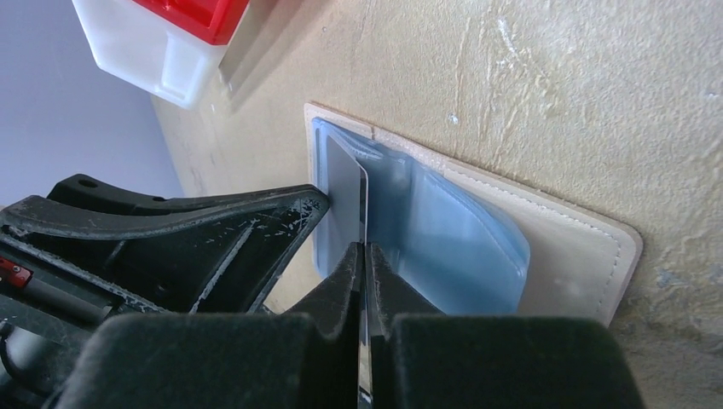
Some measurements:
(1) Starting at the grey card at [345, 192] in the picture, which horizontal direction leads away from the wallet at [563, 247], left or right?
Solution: left
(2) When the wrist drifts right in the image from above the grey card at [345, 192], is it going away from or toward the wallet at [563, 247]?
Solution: toward
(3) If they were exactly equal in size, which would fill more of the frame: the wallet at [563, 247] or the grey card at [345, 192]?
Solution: the wallet
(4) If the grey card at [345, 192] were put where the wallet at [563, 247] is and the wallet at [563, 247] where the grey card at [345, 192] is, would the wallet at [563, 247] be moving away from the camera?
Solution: yes
